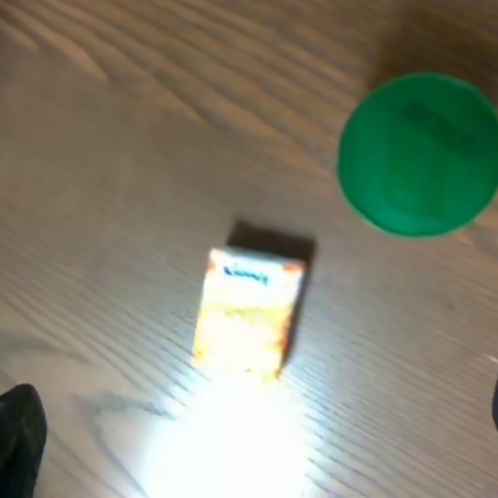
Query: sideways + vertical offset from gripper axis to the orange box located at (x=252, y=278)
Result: Left by 0.3 cm; down by 5.1 cm.
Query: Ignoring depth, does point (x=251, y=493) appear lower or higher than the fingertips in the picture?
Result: Lower.
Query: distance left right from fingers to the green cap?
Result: Right by 6.4 cm.
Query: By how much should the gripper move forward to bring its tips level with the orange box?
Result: Approximately 15.3 cm.
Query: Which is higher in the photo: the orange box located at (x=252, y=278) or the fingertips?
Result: The orange box located at (x=252, y=278).
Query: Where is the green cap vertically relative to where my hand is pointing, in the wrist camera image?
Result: Up by 2.7 cm.
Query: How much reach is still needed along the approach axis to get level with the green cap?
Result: Approximately 10.2 cm.
